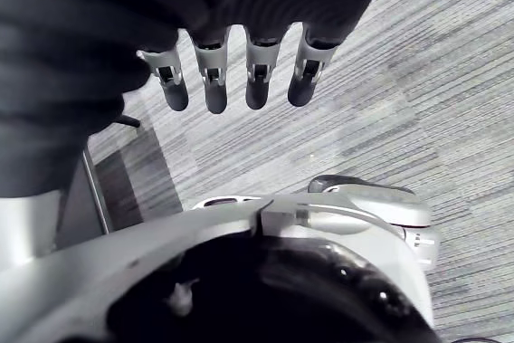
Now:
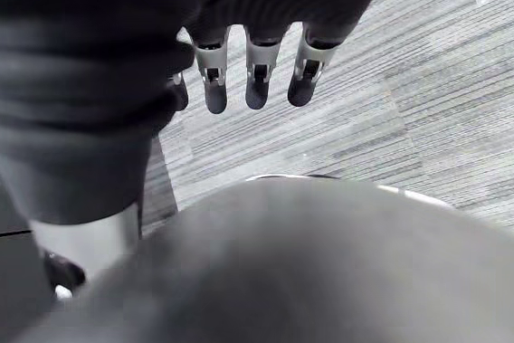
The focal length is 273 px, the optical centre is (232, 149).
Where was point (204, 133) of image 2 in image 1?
[207, 143]
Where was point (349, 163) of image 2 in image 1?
[360, 160]
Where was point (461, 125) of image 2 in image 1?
[476, 109]
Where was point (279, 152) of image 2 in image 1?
[285, 155]
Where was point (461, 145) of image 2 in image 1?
[479, 130]
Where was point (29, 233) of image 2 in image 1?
hidden
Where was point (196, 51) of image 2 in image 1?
on the gripper
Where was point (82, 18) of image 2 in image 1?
on the gripper
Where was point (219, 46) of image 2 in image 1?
on the gripper
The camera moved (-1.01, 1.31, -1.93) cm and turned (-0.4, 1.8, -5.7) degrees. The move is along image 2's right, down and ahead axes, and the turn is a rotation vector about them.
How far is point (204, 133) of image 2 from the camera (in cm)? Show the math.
In image 1: (207, 143)
Lens distortion: small
Without the rotation = (207, 143) rotated by (0.4, -1.8, 5.7) degrees = (199, 138)
Parallax in x = 199 − 204 = -5 px, too small to triangulate
Estimated depth ≈ 67.1 cm
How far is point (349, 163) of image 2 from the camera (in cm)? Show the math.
In image 1: (360, 160)
Lens distortion: small
Without the rotation = (360, 160) rotated by (0.4, -1.8, 5.7) degrees = (348, 170)
Parallax in y = 170 − 163 = 7 px, too small to triangulate
Estimated depth ≈ 53.3 cm
